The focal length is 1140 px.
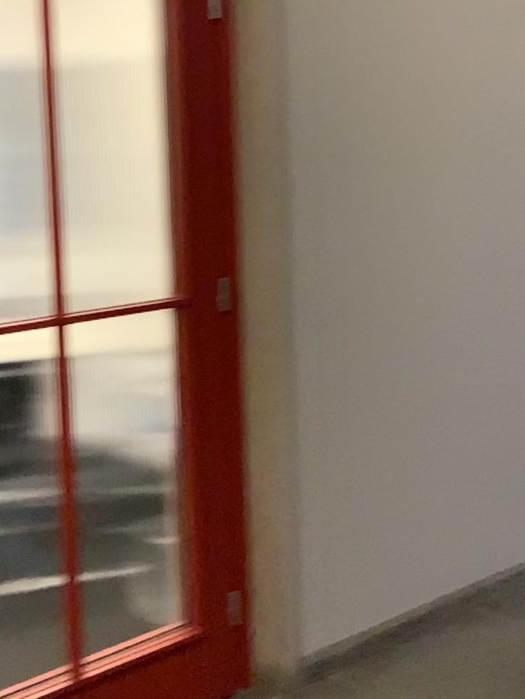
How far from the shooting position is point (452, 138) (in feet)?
11.8

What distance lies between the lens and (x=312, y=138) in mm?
3138

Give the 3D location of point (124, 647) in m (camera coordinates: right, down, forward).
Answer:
(-0.35, 0.75, 2.97)

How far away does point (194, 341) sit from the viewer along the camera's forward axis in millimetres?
3023

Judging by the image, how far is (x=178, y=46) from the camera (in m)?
2.88

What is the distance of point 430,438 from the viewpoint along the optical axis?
3.66 meters

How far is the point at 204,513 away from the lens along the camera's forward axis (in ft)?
10.2

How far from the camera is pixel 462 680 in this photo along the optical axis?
332 cm

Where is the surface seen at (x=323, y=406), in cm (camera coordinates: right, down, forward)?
(17, 16, 328)

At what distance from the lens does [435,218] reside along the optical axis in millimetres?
3565

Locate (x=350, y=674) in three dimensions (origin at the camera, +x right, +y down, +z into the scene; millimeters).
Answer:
(244, 910, 3341)

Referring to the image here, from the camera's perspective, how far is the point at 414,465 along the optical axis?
3.61 m
